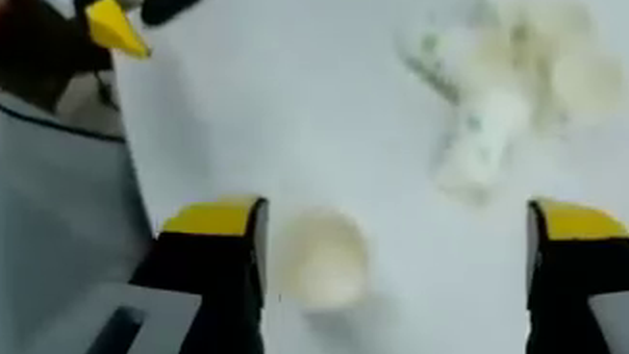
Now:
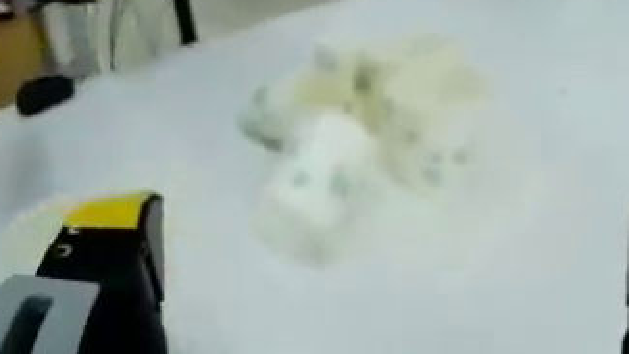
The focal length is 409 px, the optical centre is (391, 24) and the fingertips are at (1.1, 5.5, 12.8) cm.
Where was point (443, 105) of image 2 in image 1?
[595, 97]
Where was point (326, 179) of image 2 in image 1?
[500, 151]
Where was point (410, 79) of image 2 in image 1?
[570, 66]
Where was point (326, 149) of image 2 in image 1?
[500, 122]
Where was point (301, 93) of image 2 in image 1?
[475, 55]
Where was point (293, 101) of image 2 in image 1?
[468, 61]
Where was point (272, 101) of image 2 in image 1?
[445, 53]
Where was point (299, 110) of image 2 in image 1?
[474, 72]
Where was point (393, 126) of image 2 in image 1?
[549, 100]
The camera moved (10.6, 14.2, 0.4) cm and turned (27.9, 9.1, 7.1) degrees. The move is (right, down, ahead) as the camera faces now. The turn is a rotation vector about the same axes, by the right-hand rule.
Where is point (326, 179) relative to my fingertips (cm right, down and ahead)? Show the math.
Match in image 1: (500, 151)
Lens distortion: small
With the camera's turn undone = (500, 151) rotated by (-27.9, -9.1, -7.1) degrees = (490, 405)
Parallax in y = 405 - 179 = 226 px
Pixels from centre = 405 - 24 = 381 px
Depth = (focal length * move down - pixels from centre * move ahead) / parallax = (409 * 14.2 - 381 * 0.4) / 226 = (5807.8 - 152.4) / 226 = 5655.4 / 226 = 25.0 cm
Right of the camera ≈ -4.2 cm
Down from the camera ≈ 10.1 cm
From the fingertips = (right, down, depth) - fingertips = (-4.2, 10.1, 25.0) - (1.1, 5.5, 12.8) = (-5.3, 4.6, 12.2) cm
Is that point where the fingertips would close? no
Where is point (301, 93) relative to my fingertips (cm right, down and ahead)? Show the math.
Match in image 1: (475, 55)
Lens distortion: small
With the camera's turn undone = (475, 55) rotated by (-27.9, -9.1, -7.1) degrees = (434, 269)
Parallax in y = 269 - 93 = 176 px
Pixels from centre = 269 - 24 = 245 px
Depth = (focal length * move down - pixels from centre * move ahead) / parallax = (409 * 14.2 - 245 * 0.4) / 176 = (5807.8 - 98) / 176 = 5709.8 / 176 = 32.4 cm
Right of the camera ≈ -7.3 cm
Down from the camera ≈ 5.6 cm
From the fingertips = (right, down, depth) - fingertips = (-7.3, 5.6, 32.4) - (1.1, 5.5, 12.8) = (-8.4, 0.1, 19.6) cm
Is that point where the fingertips would close? no
